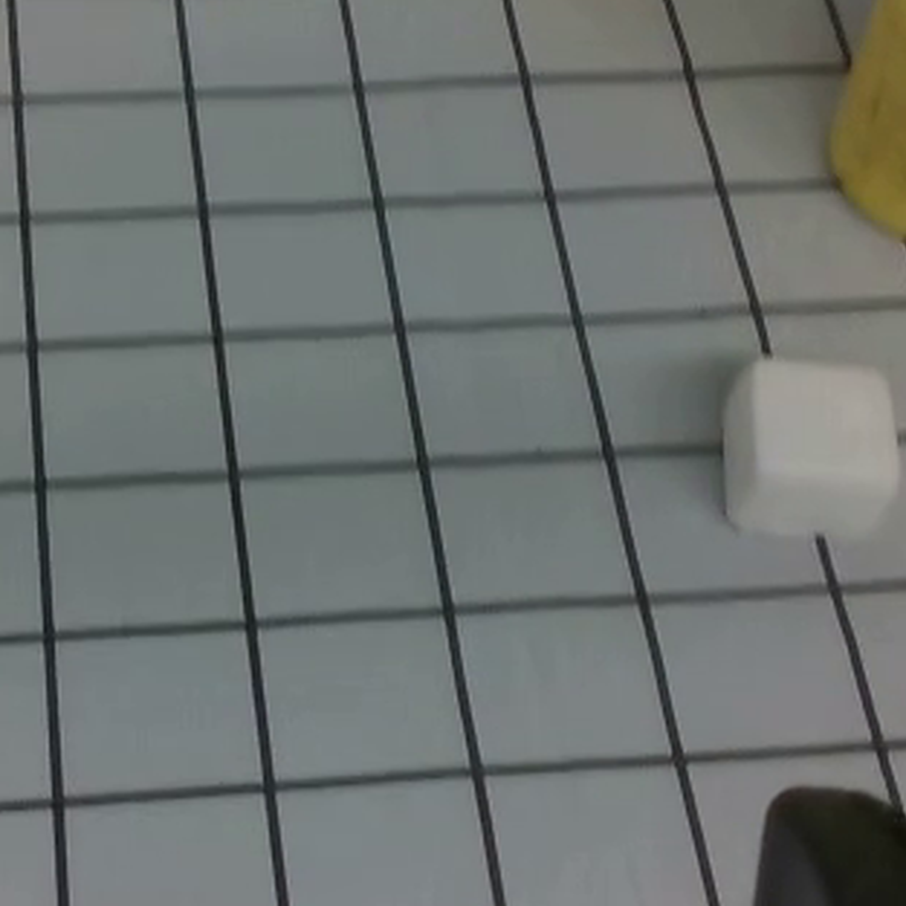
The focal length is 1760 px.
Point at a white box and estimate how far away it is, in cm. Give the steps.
Pixel: (811, 429)
Opposite edges: (811, 363), (811, 534)
Size in pixels = 534 − 363 = 171 px
True size ≈ 5.1 cm
Distance from the camera = focal length × true size / size in pixels = 1760 × 5.1 / 171 = 52.5 cm
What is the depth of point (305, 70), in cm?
60.9
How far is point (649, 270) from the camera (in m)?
0.575
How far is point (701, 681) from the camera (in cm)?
50.2
